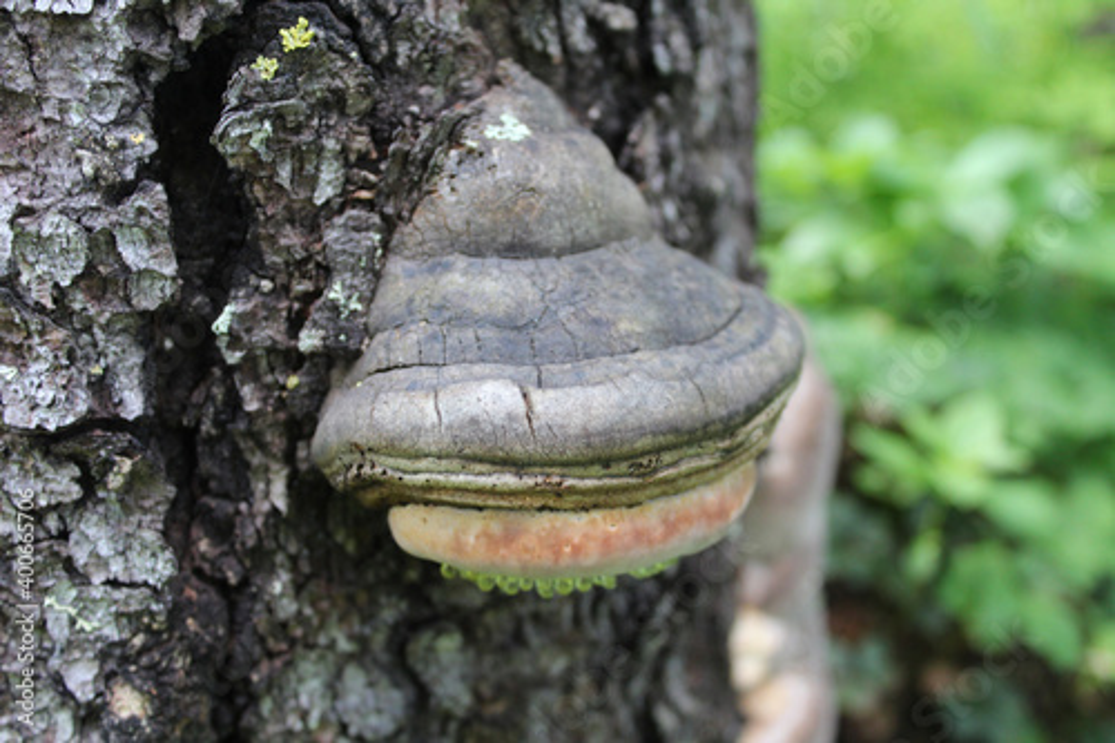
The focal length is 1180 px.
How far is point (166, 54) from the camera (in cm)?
32.5
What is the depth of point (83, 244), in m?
0.325
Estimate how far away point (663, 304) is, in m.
0.324
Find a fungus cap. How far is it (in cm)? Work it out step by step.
Position in the image: (549, 355)
Endpoints: (451, 150), (652, 556)
Size in the image = sqrt((652 - 451)**2 + (556 - 150)**2) = 453 px
Actual size ~ 12.0 cm
Distance = focal length * actual size / size in the image = 1180 * 12.0 / 453 = 31.3 cm
